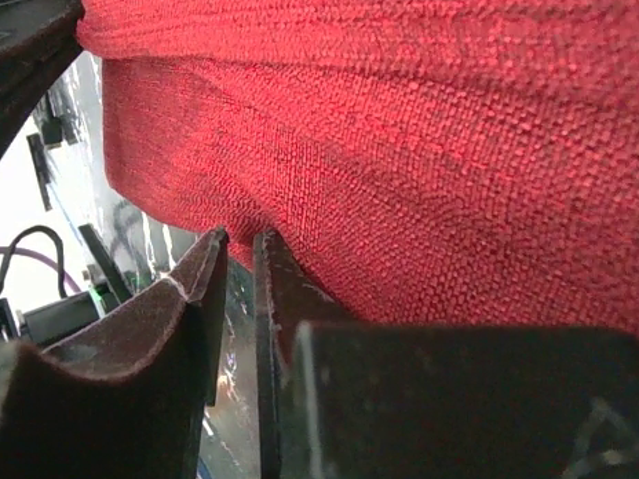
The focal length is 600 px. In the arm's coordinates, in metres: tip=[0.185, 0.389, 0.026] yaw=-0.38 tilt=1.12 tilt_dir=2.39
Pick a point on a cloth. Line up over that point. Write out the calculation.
Cloth: at (471, 50)
Spot straight below the gripper: (249, 239)
Error right in the picture: about 0.059 m
Error up in the picture: about 0.068 m
Picture right, in the arm's axes = (cos(yaw), sin(yaw)) = (cos(-0.38), sin(-0.38)) = (0.929, -0.371)
Picture up, in the arm's axes = (-sin(yaw), cos(yaw)) = (0.371, 0.929)
Move = error right * picture right + error up * picture up = 0.059 * (0.929, -0.371) + 0.068 * (0.371, 0.929) = (0.080, 0.041) m
New position = tip + move = (0.185, 0.389) + (0.080, 0.041) = (0.265, 0.430) m
Distance to move = sqrt(0.080^2 + 0.041^2) = 0.090 m
Lined up before the move (within 0.02 m)? 0.090 >= 0.02, so no
